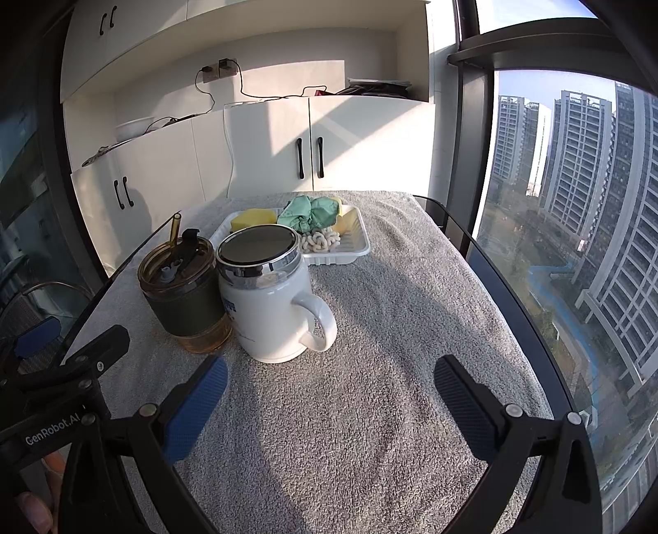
Would a depth camera at this viewpoint give the yellow sponge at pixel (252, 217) a greater depth reading than the white mug? Return JSON.
=> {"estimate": "yes"}
Moving the yellow sponge and the white mug only sideways so that one eclipses the other as seen from the camera, which does the eclipsing, the white mug or the yellow sponge? Return JSON.
=> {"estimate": "the white mug"}
